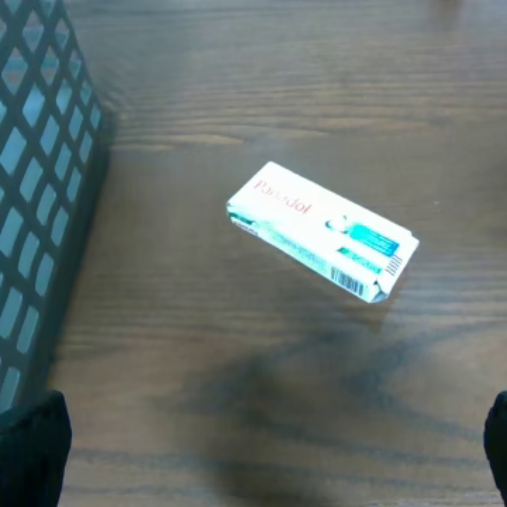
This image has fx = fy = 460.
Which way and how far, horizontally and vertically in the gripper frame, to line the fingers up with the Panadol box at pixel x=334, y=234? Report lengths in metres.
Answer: right: 0.037 metres and down: 0.051 metres
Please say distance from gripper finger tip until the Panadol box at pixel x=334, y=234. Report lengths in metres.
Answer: 0.219 metres
